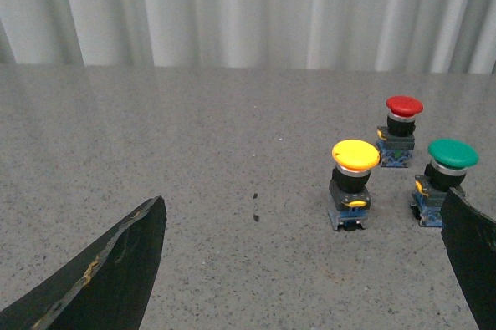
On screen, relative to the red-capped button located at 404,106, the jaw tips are lower.
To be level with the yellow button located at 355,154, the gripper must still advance 14.9 cm.
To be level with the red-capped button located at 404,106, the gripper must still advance 24.5 cm.
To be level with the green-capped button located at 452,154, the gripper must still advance 15.2 cm.
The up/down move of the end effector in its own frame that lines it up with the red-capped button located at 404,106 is 8.2 cm down.
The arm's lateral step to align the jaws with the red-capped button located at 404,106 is 13.8 cm to the right.
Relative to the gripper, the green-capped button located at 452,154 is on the right.
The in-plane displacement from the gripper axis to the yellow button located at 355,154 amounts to 6.3 cm to the right and 8.1 cm down.
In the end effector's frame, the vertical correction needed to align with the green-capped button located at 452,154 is 8.2 cm down.
